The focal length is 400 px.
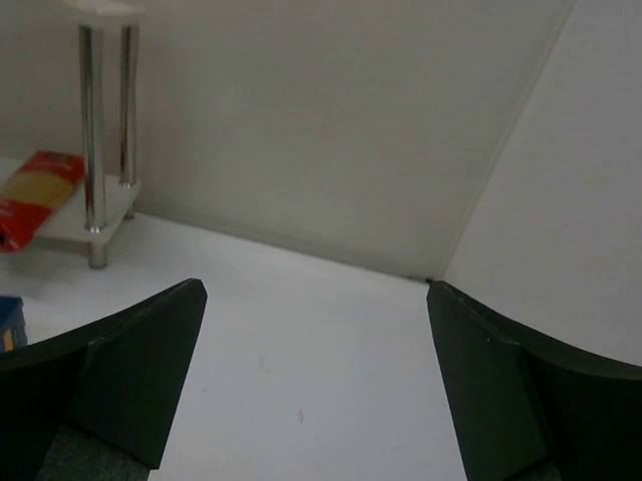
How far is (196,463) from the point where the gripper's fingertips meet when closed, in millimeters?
332

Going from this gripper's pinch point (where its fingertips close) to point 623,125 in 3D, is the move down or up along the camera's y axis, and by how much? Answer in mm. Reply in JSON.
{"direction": "up", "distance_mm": 142}

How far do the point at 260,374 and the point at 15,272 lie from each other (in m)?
0.365

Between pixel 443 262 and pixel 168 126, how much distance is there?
0.600 meters

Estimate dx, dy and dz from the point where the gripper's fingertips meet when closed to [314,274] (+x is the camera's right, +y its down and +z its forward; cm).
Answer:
(-2.2, 4.6, 56.1)

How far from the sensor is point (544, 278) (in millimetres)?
504

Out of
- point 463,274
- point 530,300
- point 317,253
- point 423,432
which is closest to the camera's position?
point 423,432

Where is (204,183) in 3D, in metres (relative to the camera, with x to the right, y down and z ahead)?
(-0.245, -0.105, 0.764)

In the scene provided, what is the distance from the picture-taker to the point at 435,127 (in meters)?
0.682

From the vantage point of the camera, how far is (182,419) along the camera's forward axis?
41.5cm

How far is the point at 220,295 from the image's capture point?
59.7 cm

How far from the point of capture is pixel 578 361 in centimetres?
7.2

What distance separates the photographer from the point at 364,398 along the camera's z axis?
19.76 inches

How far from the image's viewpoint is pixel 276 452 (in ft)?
1.351

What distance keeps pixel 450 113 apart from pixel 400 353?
0.405 metres

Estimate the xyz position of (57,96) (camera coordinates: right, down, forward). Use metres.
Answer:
(-0.476, -0.247, 0.680)

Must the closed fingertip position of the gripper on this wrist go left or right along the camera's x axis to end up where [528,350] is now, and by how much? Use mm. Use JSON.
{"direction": "right", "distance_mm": 46}

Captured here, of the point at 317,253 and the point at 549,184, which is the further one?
the point at 317,253

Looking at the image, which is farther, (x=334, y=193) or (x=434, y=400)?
(x=334, y=193)

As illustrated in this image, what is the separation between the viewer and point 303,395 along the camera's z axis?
0.482m

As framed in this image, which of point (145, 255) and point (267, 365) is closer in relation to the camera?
point (267, 365)

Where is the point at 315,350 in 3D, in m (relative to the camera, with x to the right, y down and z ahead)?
(-0.020, 0.158, 0.551)

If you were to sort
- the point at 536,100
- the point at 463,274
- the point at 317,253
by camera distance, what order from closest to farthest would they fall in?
the point at 536,100 < the point at 463,274 < the point at 317,253

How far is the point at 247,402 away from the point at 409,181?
0.479m

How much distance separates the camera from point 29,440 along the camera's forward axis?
0.214 feet

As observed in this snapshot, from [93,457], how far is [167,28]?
69.5cm

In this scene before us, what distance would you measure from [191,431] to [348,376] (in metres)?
0.208
